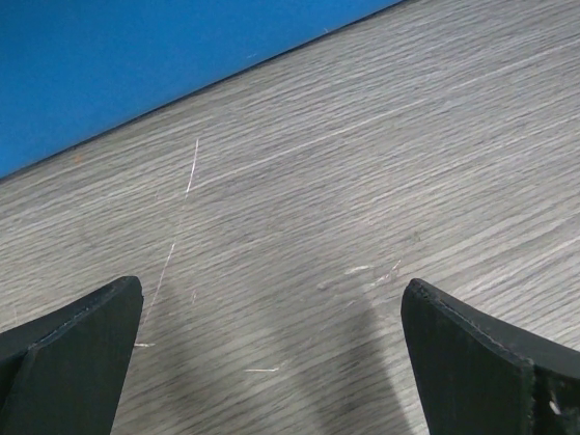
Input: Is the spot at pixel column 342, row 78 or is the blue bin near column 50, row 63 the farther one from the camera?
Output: the spot at pixel column 342, row 78
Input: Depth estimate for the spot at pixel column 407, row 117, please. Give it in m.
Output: about 0.21 m
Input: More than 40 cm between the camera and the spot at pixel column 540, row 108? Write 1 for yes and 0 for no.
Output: 0
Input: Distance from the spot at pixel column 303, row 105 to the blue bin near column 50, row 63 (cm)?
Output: about 11 cm
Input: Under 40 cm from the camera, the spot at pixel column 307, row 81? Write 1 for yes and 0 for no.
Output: 1
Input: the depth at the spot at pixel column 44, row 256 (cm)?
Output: about 18 cm
